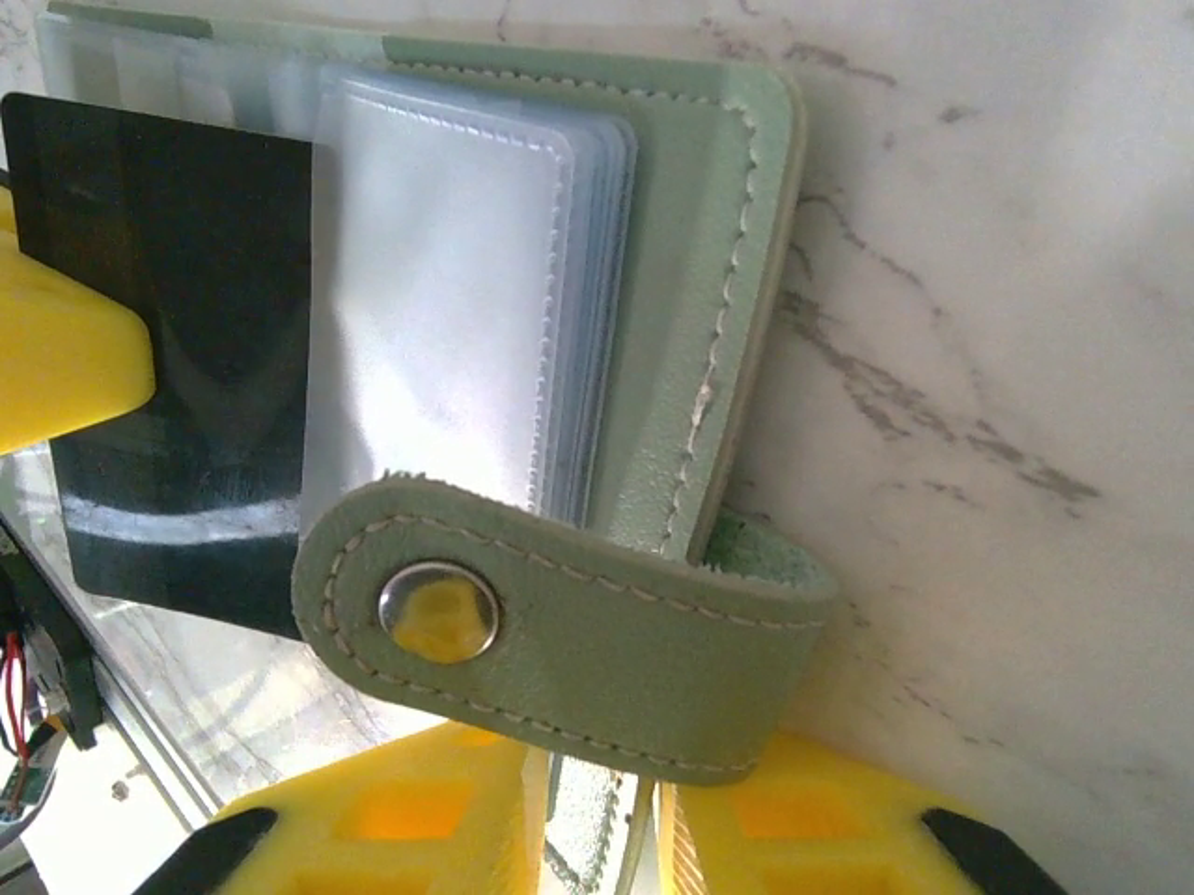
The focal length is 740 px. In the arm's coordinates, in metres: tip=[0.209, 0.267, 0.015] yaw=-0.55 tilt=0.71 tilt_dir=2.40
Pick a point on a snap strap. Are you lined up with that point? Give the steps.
Snap strap: at (560, 634)
Going straight down, the gripper lands at: (601, 736)
Error right in the image ≈ 0.014 m (as if seen from straight overhead; perspective puts the point's pixel left of the landing spot)
Error up in the image ≈ 0.030 m
Image right, in the arm's axes = (cos(yaw), sin(yaw)) = (cos(-0.55), sin(-0.55)) = (0.853, -0.523)
Image up, in the arm's axes = (-sin(yaw), cos(yaw)) = (0.523, 0.853)
Move = error right × image right + error up × image up = 0.014 × (0.853, -0.523) + 0.030 × (0.523, 0.853) = (0.028, 0.018) m
New position = tip + move = (0.209, 0.267) + (0.028, 0.018) = (0.237, 0.285) m
Distance to move = √(0.028² + 0.018²) = 0.033 m
Lined up (within 0.02 m)? 0.033 ≥ 0.02, so no
